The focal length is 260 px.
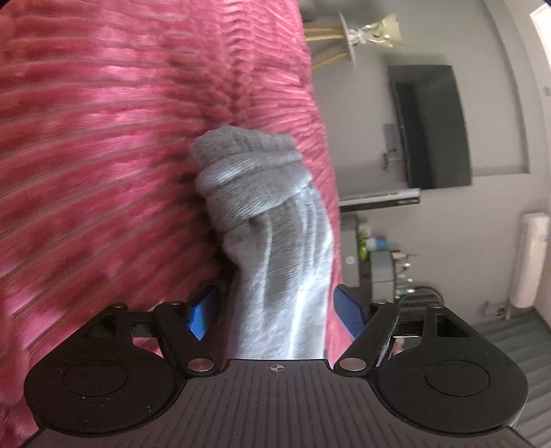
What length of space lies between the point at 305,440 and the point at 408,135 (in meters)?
2.054

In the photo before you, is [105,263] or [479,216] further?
[479,216]

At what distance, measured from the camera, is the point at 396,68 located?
1.550m

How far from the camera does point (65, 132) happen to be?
0.257 ft

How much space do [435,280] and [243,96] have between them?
2.198m

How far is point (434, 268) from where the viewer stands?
1.844m

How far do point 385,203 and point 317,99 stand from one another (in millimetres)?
950

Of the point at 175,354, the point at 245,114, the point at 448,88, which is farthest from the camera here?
the point at 448,88

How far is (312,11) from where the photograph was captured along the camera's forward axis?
152.4 centimetres

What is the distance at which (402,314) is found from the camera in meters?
0.088

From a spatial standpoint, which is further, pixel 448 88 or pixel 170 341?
pixel 448 88

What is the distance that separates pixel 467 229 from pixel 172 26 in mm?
2268

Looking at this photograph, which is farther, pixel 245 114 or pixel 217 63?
pixel 245 114

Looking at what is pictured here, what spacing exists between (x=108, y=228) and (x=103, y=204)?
0.48 inches

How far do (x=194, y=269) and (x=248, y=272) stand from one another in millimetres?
43

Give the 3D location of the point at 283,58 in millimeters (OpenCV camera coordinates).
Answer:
(13, -294, 373)

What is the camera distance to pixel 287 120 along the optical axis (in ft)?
1.177

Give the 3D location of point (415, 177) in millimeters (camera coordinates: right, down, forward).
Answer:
(1048, -395, 1734)

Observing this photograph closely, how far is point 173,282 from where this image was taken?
143 millimetres

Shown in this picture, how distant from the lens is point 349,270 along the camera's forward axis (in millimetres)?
1672

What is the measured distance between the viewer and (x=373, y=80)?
1.673m

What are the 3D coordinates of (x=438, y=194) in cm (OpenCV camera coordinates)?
(125.5, -27.4, 171.2)

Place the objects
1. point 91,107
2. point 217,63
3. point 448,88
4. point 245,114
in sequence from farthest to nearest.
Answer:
1. point 448,88
2. point 245,114
3. point 217,63
4. point 91,107
